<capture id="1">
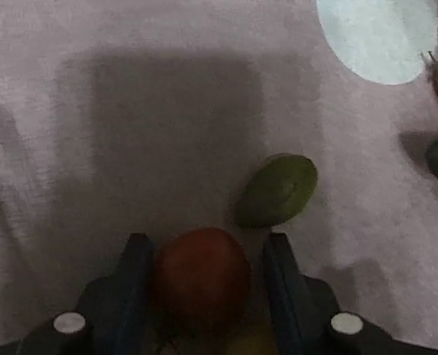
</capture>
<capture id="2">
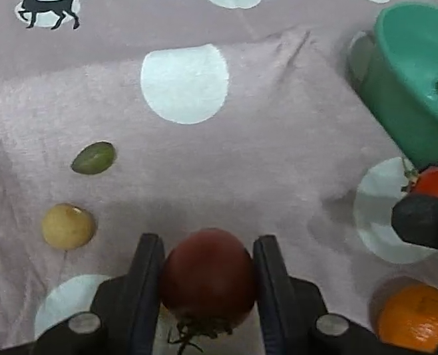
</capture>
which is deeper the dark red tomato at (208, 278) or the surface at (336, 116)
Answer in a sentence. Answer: The surface at (336, 116) sits farther back.
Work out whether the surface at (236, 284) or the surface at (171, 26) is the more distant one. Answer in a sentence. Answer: The surface at (171, 26) is the more distant one.
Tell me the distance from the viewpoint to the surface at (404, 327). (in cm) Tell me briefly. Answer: Depth: 18.7 cm.
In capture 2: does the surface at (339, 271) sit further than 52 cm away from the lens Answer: No.
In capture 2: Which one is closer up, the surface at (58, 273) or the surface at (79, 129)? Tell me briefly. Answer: The surface at (58, 273).
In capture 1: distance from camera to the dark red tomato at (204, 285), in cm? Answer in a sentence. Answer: I'd say 10.2 cm.
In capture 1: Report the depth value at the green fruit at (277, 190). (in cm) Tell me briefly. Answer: 12.4 cm.
